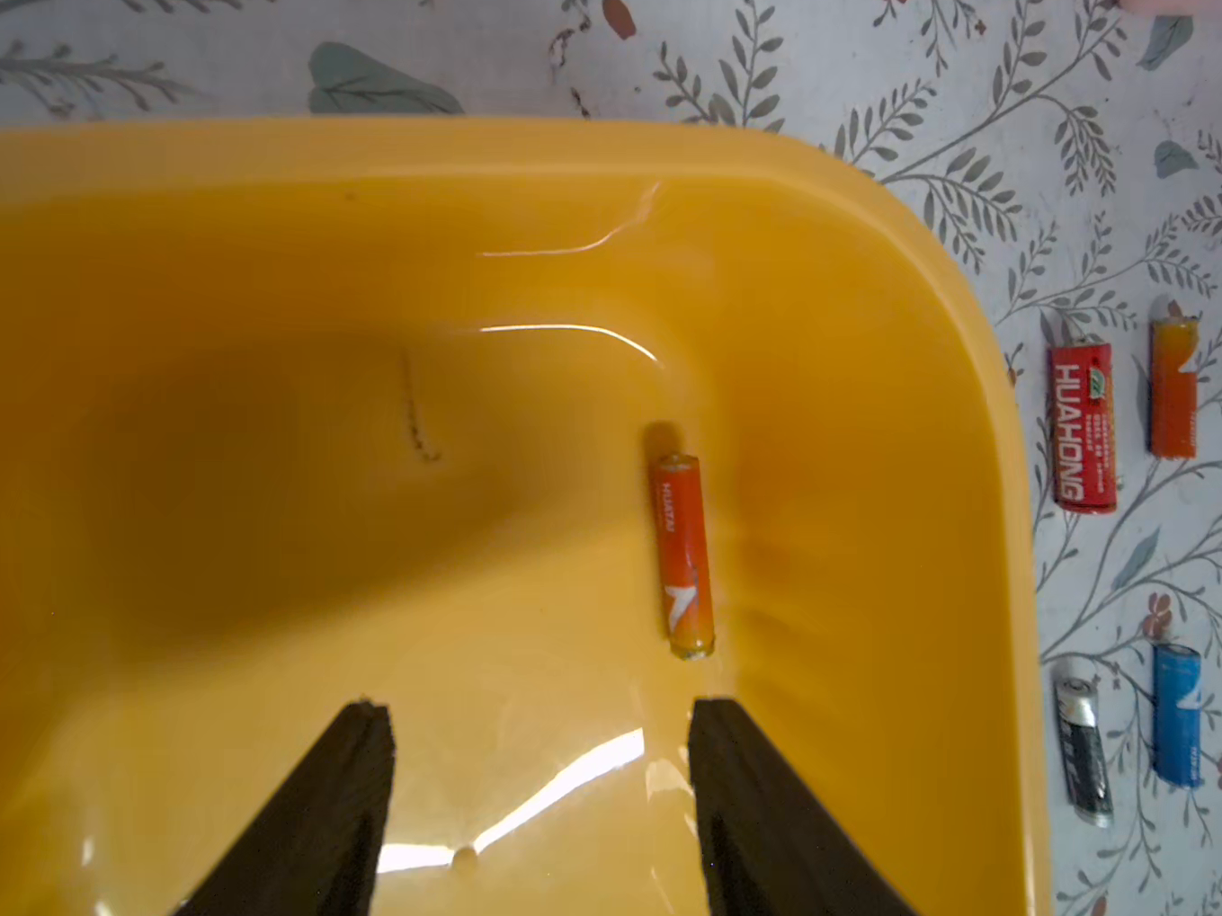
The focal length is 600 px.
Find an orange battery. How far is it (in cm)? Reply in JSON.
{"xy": [679, 511], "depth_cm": 13.1}
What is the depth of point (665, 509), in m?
0.132
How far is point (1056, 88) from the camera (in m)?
0.175
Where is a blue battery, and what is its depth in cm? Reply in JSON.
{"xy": [1176, 660], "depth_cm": 19.3}
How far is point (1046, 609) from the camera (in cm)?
17.9
